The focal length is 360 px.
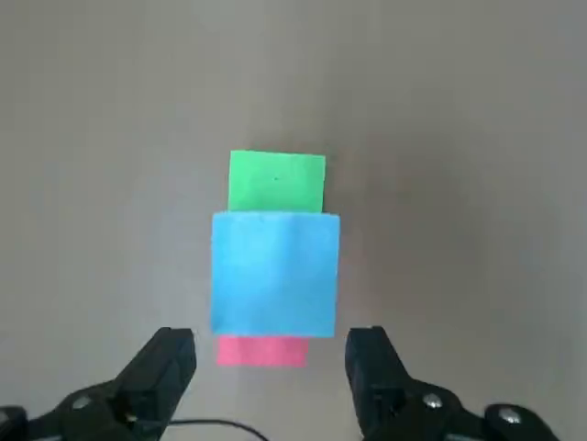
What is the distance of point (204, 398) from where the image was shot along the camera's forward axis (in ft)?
0.96

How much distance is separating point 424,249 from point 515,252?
78 millimetres

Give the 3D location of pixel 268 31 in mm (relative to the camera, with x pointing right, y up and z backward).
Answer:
(-22, 150, -275)

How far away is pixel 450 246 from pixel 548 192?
0.09 meters

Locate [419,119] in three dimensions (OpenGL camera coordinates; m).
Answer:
(0.099, 0.084, -0.285)

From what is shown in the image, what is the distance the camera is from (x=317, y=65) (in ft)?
0.92

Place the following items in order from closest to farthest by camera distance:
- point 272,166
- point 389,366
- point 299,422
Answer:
point 389,366 → point 272,166 → point 299,422

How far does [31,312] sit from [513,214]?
401 mm

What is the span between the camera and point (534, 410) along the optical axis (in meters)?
0.31

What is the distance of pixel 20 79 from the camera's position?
0.882 feet

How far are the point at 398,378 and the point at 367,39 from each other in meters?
0.26

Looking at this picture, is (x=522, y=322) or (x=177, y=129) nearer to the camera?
(x=177, y=129)

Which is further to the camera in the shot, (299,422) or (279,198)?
(299,422)

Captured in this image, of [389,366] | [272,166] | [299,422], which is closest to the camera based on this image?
[389,366]

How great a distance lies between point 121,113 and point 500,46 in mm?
307

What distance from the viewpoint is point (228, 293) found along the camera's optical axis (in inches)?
6.86

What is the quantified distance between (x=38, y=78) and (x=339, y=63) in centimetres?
23.3

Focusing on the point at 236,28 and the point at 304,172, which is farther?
the point at 236,28

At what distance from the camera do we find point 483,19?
0.926ft

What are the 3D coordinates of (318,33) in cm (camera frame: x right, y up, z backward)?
(1.8, 15.0, -27.7)

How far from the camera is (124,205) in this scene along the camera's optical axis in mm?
279

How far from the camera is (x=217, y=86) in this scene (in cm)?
27.6

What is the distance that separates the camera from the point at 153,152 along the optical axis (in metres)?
0.28
